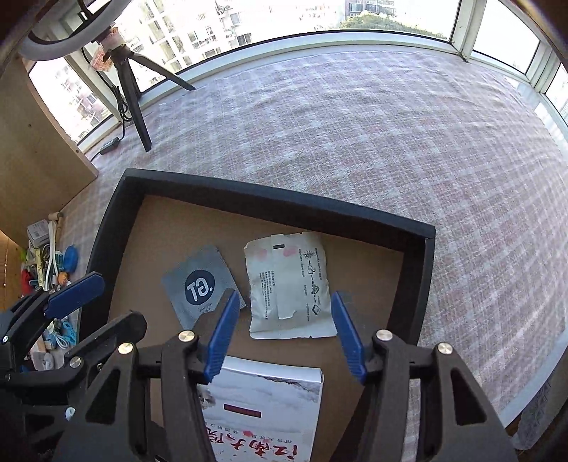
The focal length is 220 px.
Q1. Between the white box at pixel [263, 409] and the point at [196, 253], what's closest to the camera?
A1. The white box at pixel [263, 409]

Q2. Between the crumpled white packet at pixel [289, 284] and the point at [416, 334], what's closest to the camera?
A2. The point at [416, 334]

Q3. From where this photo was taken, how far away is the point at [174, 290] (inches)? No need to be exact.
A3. 7 inches

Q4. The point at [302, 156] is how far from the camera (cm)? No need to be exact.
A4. 22 centimeters

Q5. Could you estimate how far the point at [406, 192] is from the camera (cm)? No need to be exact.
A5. 19 centimeters

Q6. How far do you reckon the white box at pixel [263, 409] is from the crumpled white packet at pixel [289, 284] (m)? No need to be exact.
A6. 0.10 meters

